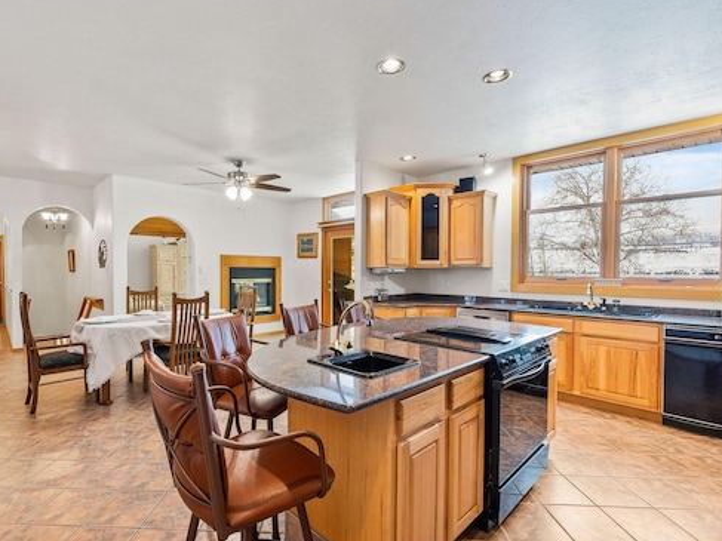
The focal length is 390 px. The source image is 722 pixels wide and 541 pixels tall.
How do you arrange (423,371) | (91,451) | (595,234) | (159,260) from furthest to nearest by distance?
1. (159,260)
2. (595,234)
3. (91,451)
4. (423,371)

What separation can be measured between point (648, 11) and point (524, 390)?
2075 millimetres

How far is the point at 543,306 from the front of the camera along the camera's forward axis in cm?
436

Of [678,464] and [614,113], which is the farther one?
[614,113]

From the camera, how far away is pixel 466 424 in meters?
1.79

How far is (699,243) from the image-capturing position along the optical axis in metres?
3.88

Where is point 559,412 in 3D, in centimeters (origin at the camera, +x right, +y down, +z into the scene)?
(177, 130, 371)

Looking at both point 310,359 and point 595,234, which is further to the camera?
point 595,234

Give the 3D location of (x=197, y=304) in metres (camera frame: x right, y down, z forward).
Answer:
(-1.59, 0.33, 3.58)

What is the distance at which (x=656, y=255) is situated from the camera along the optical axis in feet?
13.3

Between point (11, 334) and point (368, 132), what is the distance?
21.2 ft

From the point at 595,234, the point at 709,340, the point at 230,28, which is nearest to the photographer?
the point at 230,28

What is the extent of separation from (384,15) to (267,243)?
218 inches

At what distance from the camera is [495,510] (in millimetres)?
1968

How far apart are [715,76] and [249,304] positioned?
440 cm

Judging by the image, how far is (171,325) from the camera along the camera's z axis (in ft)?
11.9

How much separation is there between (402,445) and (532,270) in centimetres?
389

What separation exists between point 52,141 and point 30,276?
518 centimetres

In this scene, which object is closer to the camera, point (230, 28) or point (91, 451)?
point (230, 28)

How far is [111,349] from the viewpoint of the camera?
10.8 feet

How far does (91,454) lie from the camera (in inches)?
97.7

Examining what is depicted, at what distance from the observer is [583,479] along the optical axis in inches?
99.5

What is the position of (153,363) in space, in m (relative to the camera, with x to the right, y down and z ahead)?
(-0.70, 0.32, 1.23)
